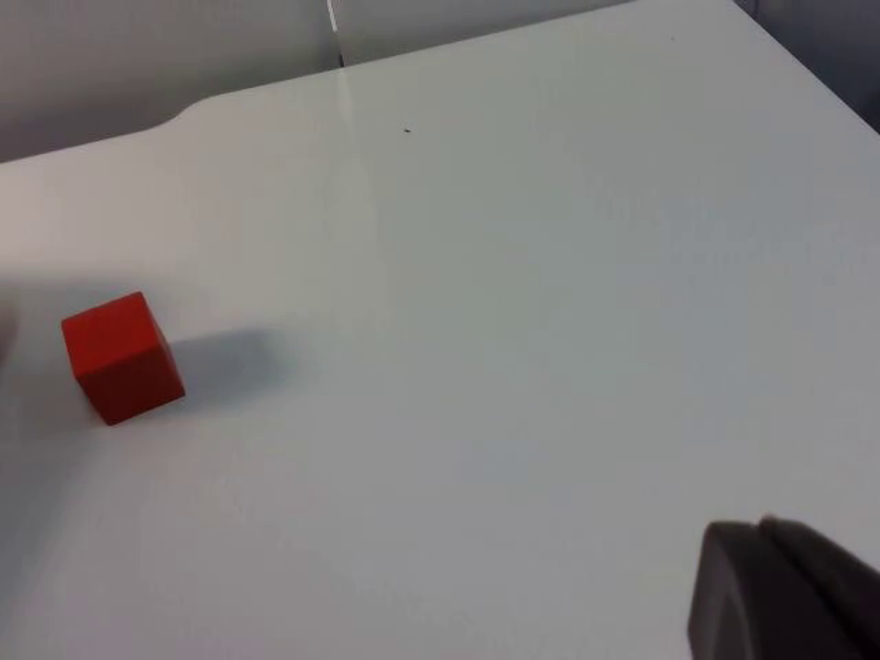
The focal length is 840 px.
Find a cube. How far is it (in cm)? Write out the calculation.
Pixel: (121, 355)
Edge pixels: (98, 306), (142, 413)
Apparent span = √((142 − 98)² + (413 − 306)²) = 116 px
Physical span ≈ 6.9 cm
Depth = focal length × physical span / apparent span = 840 × 6.9 / 116 = 50.0 cm
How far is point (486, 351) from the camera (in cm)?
52.3
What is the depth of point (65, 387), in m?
0.533
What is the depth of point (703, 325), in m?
0.523
